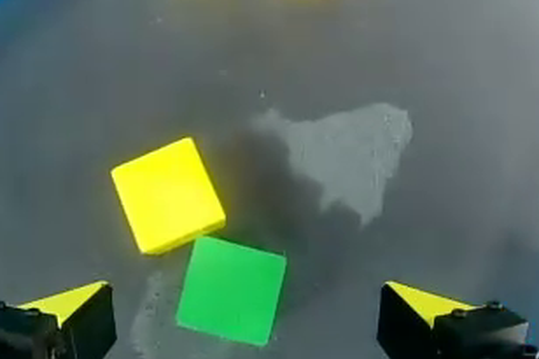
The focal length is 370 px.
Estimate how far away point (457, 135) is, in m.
0.163
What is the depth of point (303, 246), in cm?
14.1
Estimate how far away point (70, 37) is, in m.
0.161
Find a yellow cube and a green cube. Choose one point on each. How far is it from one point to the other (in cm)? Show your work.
Yellow cube: at (168, 198), depth: about 11.4 cm
Green cube: at (235, 281), depth: about 10.6 cm
Offset across the image: about 3.2 cm
Depth offset = 11.4 - 10.6 = 0.8 cm
Straight-line distance = sqrt(offset across the image^2 + depth offset^2) = sqrt(3.2^2 + 0.8^2) = 3.3 cm
